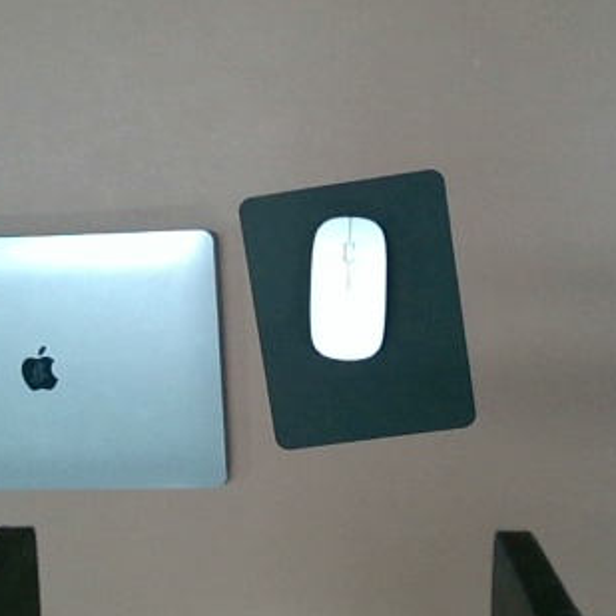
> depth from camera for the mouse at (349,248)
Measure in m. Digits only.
0.597
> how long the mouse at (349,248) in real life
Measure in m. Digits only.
0.112
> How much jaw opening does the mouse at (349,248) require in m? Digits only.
0.057
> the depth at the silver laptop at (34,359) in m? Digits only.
0.628
